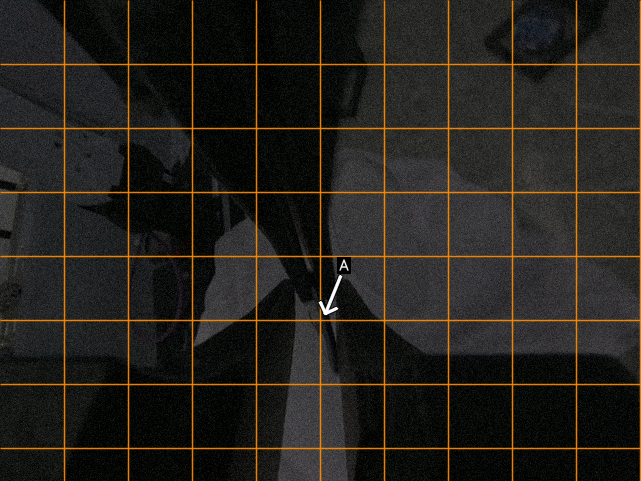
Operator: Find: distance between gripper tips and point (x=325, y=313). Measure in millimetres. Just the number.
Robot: 10
